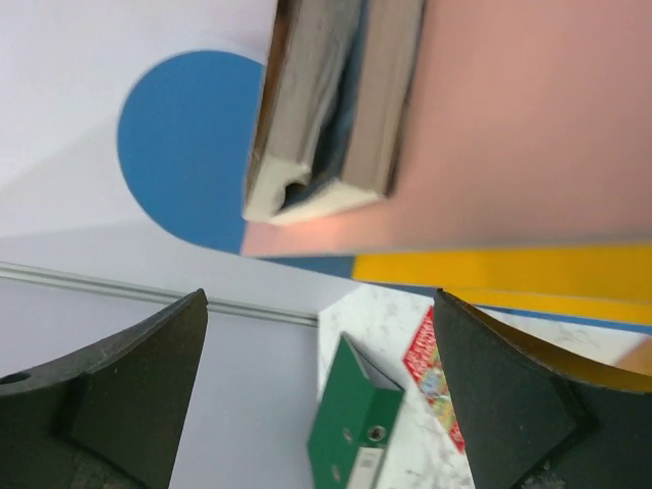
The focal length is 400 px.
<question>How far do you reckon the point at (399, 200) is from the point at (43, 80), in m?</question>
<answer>Approx. 0.488 m.</answer>
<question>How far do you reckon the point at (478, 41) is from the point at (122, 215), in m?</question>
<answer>Approx. 0.685 m.</answer>
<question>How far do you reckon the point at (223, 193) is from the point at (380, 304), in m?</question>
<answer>Approx. 0.563 m.</answer>
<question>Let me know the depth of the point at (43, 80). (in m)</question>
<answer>Approx. 0.458 m.</answer>
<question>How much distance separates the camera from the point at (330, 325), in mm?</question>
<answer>Approx. 1055 mm.</answer>
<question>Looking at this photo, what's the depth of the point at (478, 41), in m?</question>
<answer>Approx. 0.150 m.</answer>
